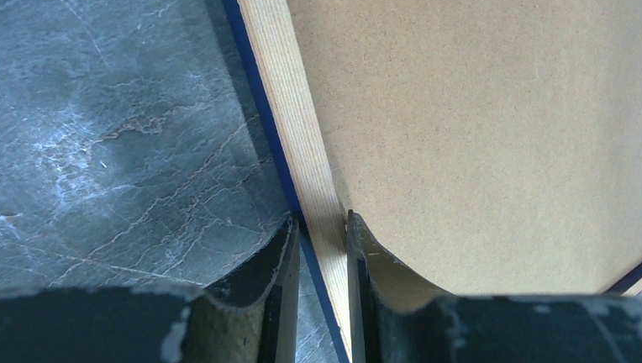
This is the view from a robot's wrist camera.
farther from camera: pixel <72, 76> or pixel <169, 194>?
That's pixel <169, 194>.

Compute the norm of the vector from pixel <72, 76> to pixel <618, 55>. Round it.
Around 28cm.

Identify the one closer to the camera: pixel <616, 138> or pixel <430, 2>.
Pixel <430, 2> is closest.

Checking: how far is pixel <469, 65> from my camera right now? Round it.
Roughly 17cm.

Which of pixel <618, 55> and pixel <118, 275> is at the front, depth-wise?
Closer: pixel <118, 275>

